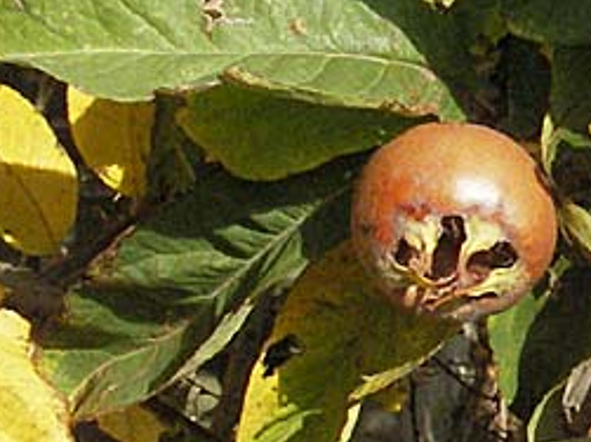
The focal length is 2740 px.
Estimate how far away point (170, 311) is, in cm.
60.6
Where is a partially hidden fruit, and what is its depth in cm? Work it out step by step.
Pixel: (453, 219)
Endpoints: (359, 186), (552, 255)
Size in the image = sqrt((552 - 359)^2 + (255 - 186)^2) = 205 px
Real size ≈ 3.9 cm
Distance = focal length * real size / size in the image = 2740 * 3.9 / 205 = 52.1 cm
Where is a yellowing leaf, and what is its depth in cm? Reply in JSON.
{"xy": [309, 396], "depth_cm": 59.8}
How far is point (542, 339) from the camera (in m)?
0.588
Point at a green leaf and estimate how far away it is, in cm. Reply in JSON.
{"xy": [224, 22], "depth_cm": 54.4}
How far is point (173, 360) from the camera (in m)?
0.601
